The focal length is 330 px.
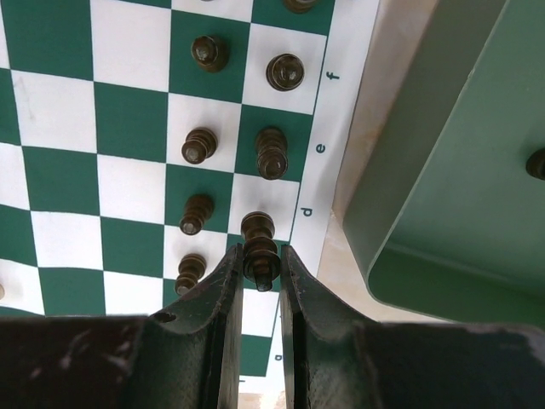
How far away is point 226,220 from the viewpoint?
0.193 meters

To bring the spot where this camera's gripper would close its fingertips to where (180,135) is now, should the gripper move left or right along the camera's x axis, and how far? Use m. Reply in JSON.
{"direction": "left", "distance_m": 0.045}

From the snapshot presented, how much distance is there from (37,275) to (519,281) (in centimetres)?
30.4

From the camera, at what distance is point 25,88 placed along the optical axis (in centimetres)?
16.3

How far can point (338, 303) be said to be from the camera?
84 millimetres

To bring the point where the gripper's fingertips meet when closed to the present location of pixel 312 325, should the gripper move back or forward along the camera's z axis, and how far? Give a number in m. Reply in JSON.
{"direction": "back", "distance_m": 0.083}

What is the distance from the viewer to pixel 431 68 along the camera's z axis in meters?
0.139

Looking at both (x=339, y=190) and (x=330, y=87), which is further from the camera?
(x=339, y=190)

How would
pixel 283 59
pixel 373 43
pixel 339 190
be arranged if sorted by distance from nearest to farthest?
pixel 283 59
pixel 373 43
pixel 339 190

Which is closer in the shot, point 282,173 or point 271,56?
point 282,173

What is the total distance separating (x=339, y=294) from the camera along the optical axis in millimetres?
216

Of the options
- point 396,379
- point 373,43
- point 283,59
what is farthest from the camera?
point 373,43

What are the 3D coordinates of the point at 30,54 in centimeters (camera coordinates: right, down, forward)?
(-11.6, -7.3, 15.8)

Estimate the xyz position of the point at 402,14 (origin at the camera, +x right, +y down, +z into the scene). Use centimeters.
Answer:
(6.1, -9.1, 15.5)

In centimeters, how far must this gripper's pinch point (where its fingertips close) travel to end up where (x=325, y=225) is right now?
5.9

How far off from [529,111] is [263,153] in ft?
0.478

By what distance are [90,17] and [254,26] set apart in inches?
2.99

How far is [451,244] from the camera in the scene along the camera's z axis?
0.202 meters

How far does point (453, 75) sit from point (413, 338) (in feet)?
0.389

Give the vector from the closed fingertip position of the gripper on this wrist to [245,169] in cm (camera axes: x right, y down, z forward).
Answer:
(-1.1, -4.1, 3.3)

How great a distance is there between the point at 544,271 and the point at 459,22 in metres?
0.173

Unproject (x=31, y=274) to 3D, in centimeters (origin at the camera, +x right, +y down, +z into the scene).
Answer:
(-14.8, 4.2, 20.3)

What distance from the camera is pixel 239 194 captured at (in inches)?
7.37

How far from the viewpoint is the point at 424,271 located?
188 millimetres

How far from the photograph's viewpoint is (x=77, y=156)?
177mm

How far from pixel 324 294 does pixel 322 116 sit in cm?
10.8

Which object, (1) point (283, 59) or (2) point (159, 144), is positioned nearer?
(1) point (283, 59)
